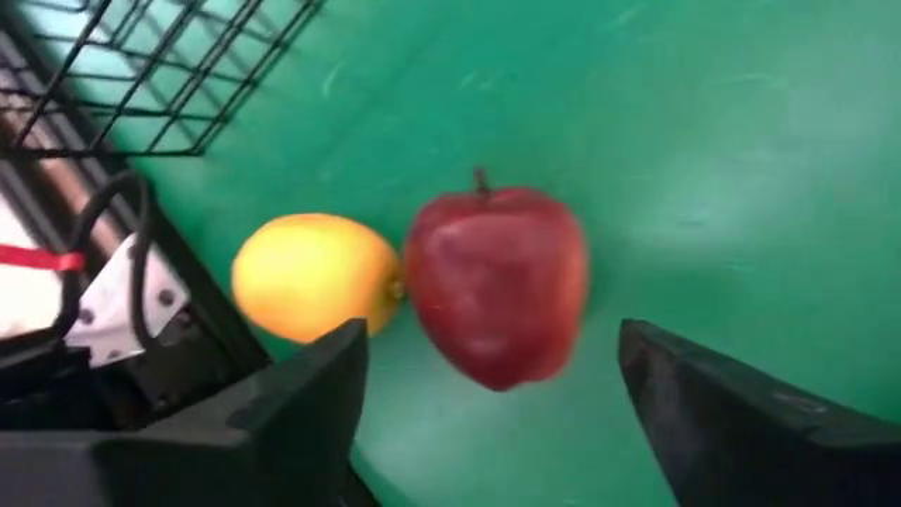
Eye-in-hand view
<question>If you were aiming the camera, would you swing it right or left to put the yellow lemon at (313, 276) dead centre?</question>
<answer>left</answer>
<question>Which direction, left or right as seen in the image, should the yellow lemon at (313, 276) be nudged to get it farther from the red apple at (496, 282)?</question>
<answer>left</answer>
